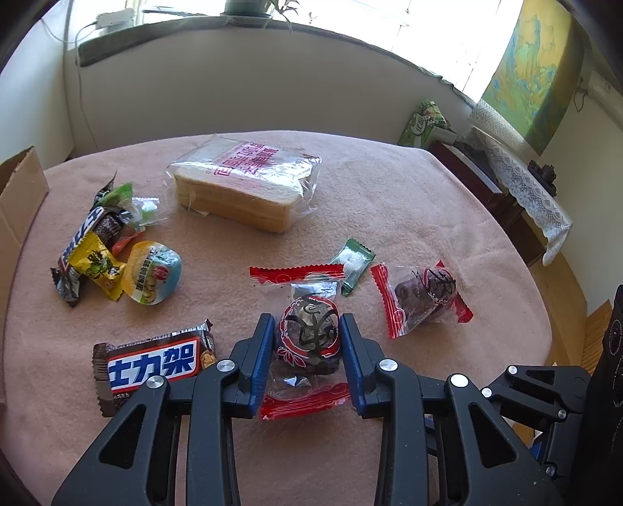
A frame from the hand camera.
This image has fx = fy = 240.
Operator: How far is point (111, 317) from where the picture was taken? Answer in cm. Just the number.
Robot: 11.2
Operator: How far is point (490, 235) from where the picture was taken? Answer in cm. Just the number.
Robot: 26.3
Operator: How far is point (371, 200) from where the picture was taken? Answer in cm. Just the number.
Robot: 24.2
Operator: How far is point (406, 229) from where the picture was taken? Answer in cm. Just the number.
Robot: 22.5
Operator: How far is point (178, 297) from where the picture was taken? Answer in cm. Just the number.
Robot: 13.4
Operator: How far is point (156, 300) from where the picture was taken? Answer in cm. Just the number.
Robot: 12.3
